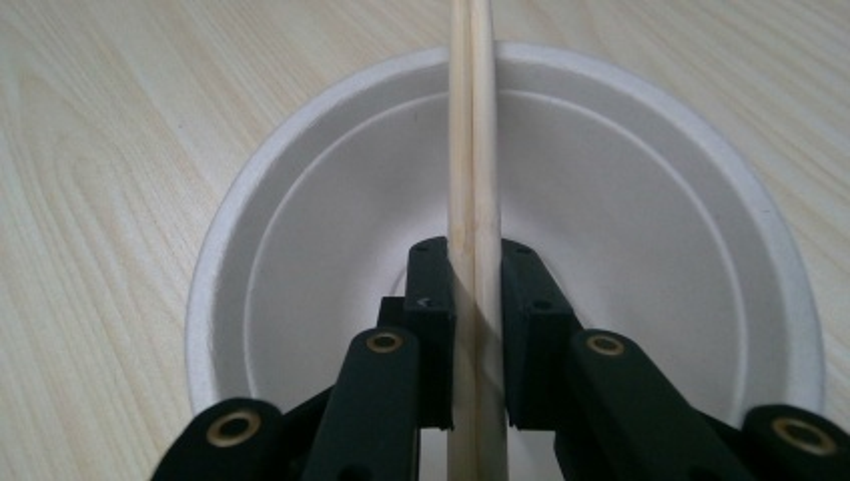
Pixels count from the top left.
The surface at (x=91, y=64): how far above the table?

Measured up from the table, the surface at (x=91, y=64) is at 0 mm.

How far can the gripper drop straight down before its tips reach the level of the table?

The tool tip's height over the table is 28 mm.

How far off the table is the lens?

The camera is 137 mm above the table.

